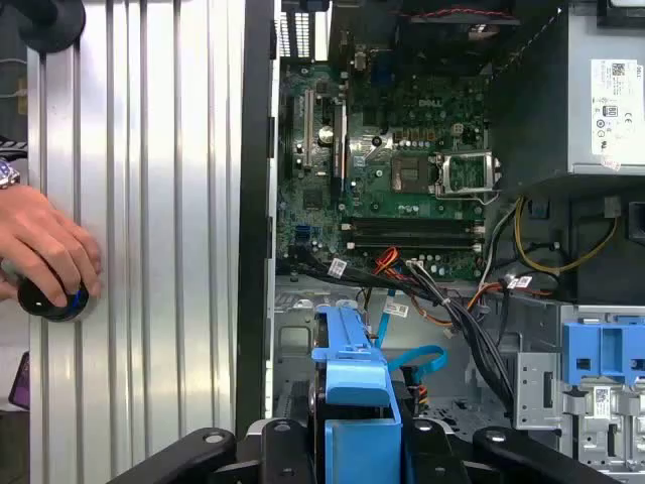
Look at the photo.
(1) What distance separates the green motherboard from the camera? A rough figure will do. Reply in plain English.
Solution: 457 mm.
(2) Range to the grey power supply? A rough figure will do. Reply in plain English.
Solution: Estimated at 320 mm.
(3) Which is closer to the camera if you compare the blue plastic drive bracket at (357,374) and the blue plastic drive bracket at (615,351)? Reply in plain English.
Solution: Going with the blue plastic drive bracket at (357,374).
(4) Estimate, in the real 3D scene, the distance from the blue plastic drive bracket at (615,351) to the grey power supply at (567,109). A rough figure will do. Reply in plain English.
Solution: Around 194 mm, point to point.
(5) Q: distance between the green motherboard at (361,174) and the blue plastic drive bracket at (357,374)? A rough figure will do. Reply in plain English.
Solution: 362 mm or so.
